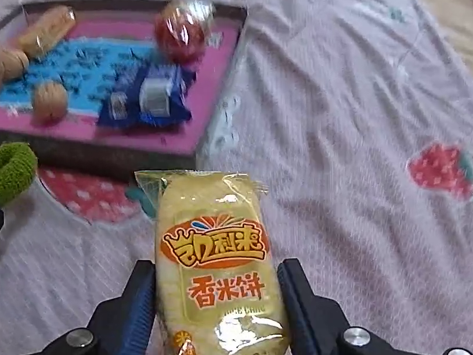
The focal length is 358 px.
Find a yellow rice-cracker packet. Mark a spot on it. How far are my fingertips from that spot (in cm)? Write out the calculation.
Where the fingertips would meet: pixel (222, 275), depth ≈ 12.9 cm
Yellow rice-cracker packet: pixel (223, 271), depth ≈ 10.7 cm
Ahead = object depth − fingertip depth = 10.7 − 12.9 = -2.2 cm
Right of the fingertips ≈ 0.0 cm
Down from the fingertips ≈ -0.8 cm
Distance = √(ahead² + right² + down²) = √((-2.2)² + 0.0² + (-0.8)²) = 2.3 cm
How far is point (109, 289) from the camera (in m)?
0.179
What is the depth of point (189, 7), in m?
0.304
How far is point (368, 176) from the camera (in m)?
0.233
